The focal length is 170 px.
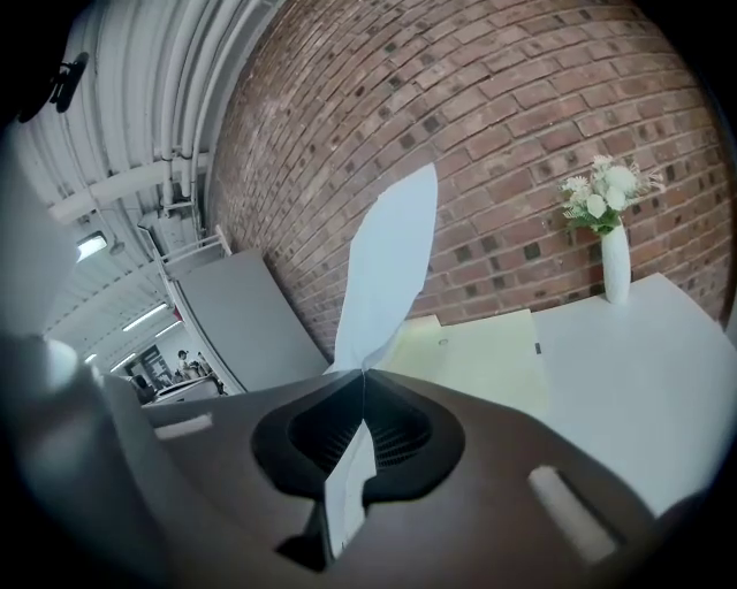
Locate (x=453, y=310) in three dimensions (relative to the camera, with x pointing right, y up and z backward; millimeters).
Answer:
(293, -70, -560)

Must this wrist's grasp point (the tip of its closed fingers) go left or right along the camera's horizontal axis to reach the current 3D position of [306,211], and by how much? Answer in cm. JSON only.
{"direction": "left", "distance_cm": 26.2}

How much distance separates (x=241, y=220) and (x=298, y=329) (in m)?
0.935

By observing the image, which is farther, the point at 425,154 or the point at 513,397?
the point at 425,154

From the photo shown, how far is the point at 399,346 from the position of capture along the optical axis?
0.635 metres

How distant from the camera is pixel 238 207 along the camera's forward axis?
1.045 metres

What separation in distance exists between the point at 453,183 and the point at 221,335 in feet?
3.775

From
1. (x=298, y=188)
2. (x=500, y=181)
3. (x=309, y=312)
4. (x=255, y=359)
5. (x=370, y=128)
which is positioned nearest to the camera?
(x=500, y=181)

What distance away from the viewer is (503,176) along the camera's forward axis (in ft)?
1.039

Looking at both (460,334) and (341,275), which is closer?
(460,334)

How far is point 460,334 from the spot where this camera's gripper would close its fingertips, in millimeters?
522

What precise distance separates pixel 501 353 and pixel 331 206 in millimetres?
731

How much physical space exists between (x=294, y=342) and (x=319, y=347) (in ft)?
0.960

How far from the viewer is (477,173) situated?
348 mm

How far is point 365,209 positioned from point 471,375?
584 mm

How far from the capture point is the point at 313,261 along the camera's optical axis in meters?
0.835

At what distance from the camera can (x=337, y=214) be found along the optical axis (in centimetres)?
63.1

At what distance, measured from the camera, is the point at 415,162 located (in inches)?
16.27

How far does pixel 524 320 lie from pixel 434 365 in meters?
0.292

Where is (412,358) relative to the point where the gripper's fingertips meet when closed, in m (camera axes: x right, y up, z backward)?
(0.155, -0.173, -0.433)

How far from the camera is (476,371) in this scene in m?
0.363

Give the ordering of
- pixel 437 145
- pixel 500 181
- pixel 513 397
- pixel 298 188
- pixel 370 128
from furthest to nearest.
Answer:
pixel 298 188 → pixel 370 128 → pixel 437 145 → pixel 500 181 → pixel 513 397

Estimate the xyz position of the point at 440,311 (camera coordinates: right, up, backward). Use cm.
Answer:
(25.7, -7.6, -58.7)

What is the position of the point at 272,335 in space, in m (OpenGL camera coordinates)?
(-0.559, -0.268, -0.930)

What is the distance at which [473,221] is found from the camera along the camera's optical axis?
40.9cm

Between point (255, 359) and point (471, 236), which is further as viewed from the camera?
point (255, 359)

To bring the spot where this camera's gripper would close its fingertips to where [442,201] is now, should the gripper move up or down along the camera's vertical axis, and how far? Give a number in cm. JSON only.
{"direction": "up", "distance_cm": 29.6}
